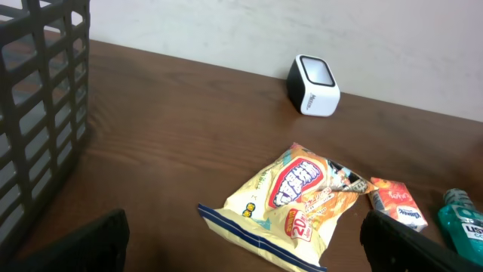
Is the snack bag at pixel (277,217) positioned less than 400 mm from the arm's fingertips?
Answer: yes
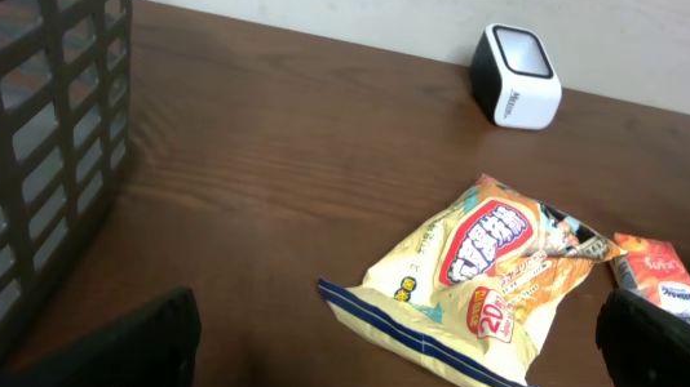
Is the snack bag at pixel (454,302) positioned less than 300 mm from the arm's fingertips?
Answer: yes
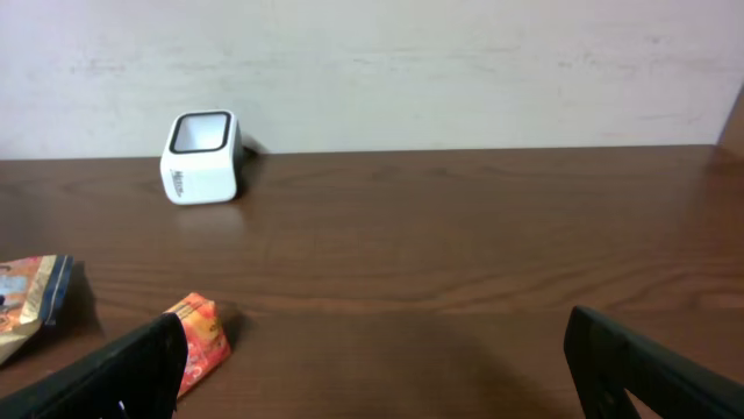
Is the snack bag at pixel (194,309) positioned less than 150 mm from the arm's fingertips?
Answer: no
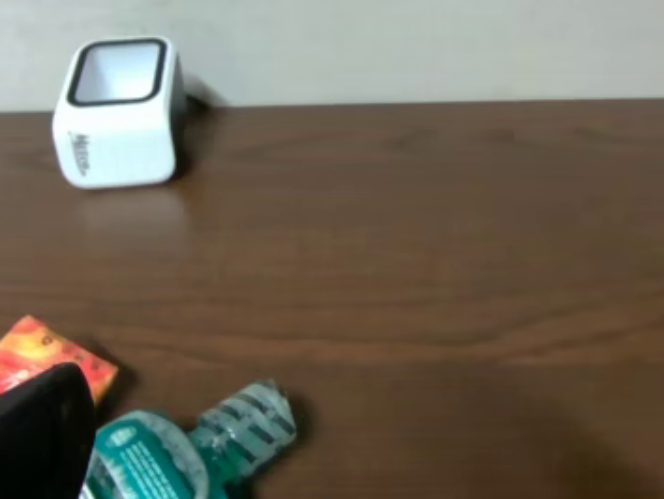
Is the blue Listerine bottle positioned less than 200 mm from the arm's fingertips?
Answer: yes
